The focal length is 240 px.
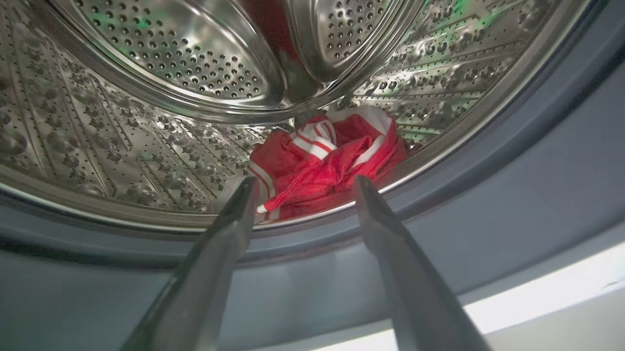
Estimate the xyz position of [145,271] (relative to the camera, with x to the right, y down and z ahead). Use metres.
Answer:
(-0.103, 0.063, 0.147)

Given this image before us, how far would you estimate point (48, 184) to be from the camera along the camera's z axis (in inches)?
5.49

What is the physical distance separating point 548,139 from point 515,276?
77mm

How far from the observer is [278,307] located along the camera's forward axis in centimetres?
15.9

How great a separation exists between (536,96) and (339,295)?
17.3 centimetres

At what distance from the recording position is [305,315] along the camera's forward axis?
0.514ft

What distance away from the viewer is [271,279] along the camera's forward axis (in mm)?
173

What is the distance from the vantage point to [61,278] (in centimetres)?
11.6

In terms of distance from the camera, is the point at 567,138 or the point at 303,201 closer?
the point at 567,138

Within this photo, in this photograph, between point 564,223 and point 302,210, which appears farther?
point 302,210

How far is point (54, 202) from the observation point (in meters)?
0.135

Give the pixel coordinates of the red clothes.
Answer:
(326,160)

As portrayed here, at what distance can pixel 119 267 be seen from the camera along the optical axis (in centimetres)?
14.0

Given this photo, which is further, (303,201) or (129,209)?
(303,201)

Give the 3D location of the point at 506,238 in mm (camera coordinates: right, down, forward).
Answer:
(111, 39, 133)

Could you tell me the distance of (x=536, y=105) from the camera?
0.133 m

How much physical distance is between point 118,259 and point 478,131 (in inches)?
9.86

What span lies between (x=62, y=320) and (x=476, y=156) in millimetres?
251
